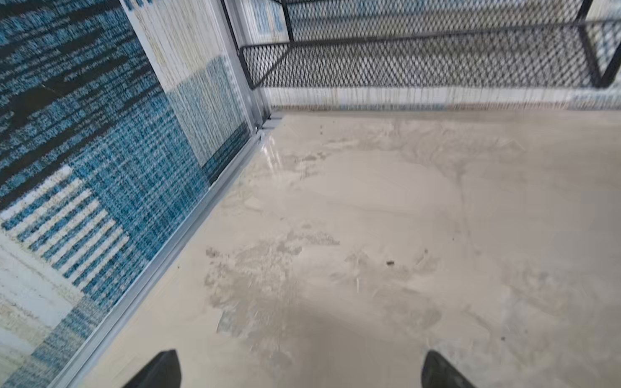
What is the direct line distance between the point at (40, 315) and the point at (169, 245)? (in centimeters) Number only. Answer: 13.6
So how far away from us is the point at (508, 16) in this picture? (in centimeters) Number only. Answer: 30.8
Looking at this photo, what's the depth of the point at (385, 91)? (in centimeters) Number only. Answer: 43.4
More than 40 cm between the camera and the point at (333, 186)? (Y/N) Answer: N
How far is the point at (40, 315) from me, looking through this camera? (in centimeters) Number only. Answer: 24.7
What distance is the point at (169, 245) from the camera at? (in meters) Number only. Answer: 0.354
